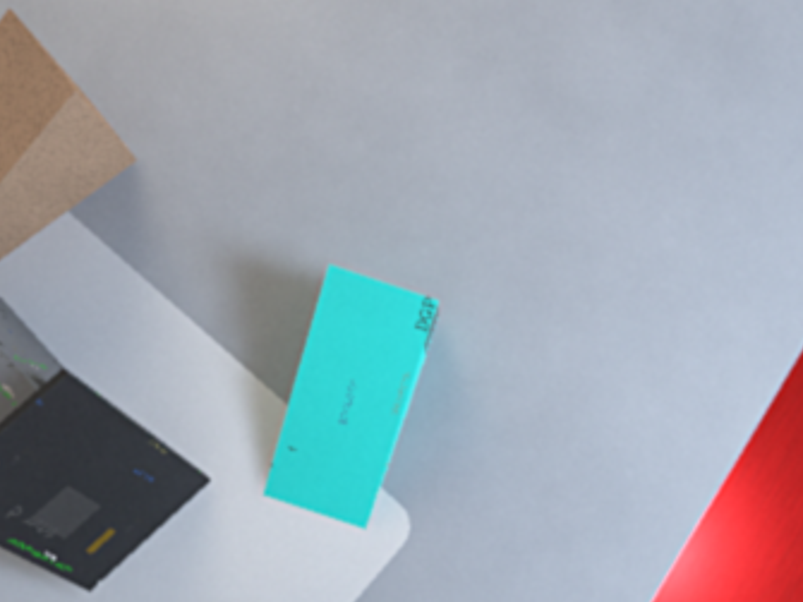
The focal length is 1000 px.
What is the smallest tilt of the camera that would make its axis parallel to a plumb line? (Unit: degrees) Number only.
11
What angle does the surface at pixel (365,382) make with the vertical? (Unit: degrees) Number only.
67
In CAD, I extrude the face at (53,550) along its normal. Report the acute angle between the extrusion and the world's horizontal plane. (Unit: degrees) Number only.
32
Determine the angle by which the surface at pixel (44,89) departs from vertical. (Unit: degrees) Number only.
63
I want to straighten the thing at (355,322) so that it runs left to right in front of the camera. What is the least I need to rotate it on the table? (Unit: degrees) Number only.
71
